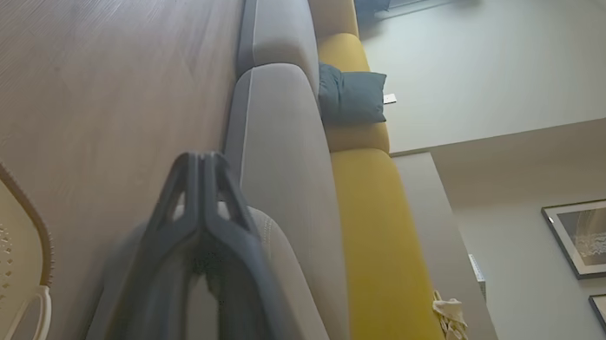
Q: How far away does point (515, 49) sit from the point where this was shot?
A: 2855 mm
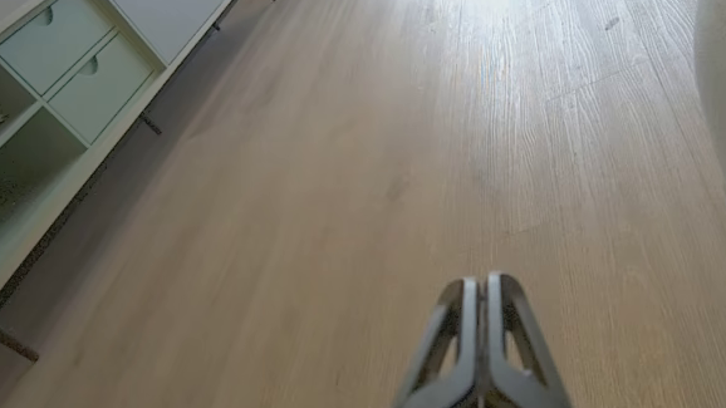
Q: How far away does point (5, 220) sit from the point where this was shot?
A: 1574 mm
